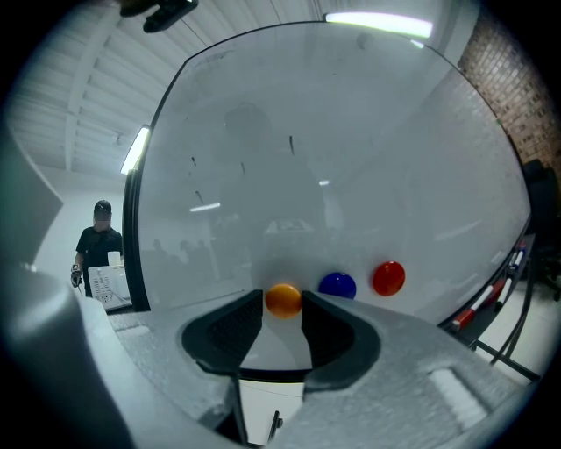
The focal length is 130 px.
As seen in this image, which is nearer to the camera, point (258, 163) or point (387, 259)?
point (387, 259)

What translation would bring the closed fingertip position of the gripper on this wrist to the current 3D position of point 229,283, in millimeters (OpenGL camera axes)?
(-40, 1, -4)

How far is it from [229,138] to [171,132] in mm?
138

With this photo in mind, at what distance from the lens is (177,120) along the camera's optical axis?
15.6cm

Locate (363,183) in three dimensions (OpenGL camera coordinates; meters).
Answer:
(0.069, 0.035, -0.099)

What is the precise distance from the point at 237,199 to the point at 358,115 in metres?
0.153

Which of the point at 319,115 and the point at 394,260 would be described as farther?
the point at 319,115

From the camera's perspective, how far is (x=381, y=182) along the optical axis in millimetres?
96

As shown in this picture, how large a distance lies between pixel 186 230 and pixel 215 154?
8.8 cm

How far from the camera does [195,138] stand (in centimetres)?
13.8

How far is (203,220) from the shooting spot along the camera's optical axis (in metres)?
0.121

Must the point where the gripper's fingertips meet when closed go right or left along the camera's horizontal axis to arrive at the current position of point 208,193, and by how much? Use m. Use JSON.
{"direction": "left", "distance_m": 0.068}

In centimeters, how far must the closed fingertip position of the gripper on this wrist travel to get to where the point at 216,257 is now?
5.9

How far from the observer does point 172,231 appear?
12.9 centimetres

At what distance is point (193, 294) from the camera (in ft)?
0.382

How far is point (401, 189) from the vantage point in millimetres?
92

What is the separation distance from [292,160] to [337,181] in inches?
1.72

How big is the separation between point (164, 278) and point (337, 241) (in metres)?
0.197

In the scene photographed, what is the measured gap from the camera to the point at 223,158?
125mm

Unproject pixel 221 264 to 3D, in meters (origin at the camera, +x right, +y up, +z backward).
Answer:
(-0.055, -0.035, -0.113)

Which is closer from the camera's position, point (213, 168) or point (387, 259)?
point (387, 259)

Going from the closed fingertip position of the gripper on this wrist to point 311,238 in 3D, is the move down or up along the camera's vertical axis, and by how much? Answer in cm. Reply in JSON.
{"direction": "up", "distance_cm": 4.4}

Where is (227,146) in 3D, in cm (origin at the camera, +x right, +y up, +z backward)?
(-5.9, 8.7, -12.6)

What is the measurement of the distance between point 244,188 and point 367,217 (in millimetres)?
109

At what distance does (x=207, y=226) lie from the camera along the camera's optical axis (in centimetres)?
12.0
